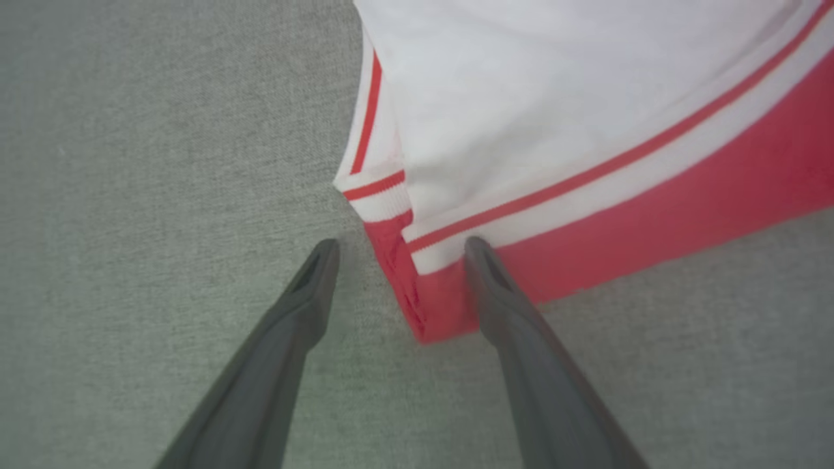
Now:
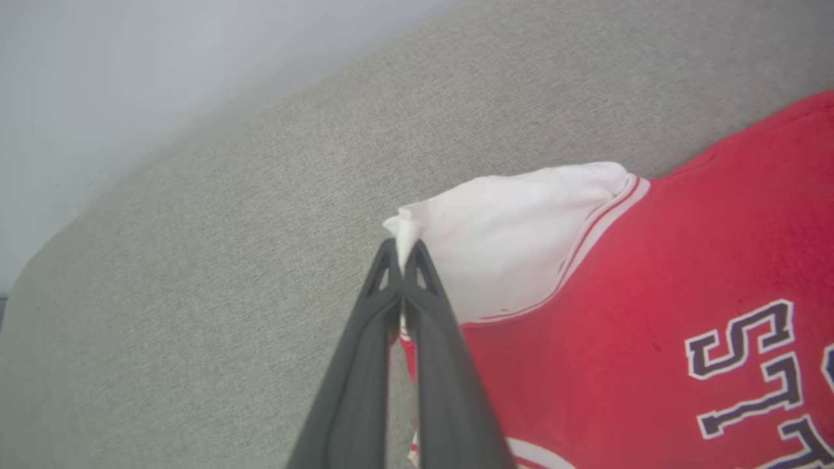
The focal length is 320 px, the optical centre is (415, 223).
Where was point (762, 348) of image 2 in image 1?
out of view
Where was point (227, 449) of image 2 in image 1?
[144, 75]
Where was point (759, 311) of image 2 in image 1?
out of view
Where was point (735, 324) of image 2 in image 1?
out of view
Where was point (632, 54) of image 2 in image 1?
out of view
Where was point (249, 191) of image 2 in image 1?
out of view
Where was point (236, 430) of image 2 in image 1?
[163, 53]
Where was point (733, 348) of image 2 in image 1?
out of view
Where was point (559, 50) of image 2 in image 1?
out of view
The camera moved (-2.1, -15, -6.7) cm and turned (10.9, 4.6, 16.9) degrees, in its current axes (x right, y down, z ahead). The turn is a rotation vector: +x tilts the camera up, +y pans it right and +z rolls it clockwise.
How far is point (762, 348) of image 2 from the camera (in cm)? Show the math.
Same point in image 1: out of view, so can't triangulate
Depth by eye ≈ 16.7 cm
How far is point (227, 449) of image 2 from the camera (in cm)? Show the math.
Same point in image 1: (144, 75)
Lens distortion: too large to triangulate
Depth by eye ≈ 20.2 cm
